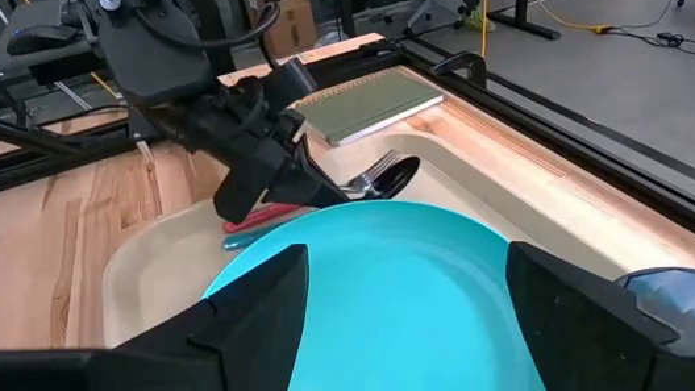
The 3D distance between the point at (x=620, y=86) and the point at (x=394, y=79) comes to 90.2 in.
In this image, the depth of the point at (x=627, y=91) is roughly 90.0 in.
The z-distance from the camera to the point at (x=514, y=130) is 20.4 in.
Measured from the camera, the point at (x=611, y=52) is 106.4 in away.
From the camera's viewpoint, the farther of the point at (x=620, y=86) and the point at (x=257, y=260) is the point at (x=620, y=86).
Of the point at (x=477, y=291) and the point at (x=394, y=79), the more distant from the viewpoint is the point at (x=394, y=79).
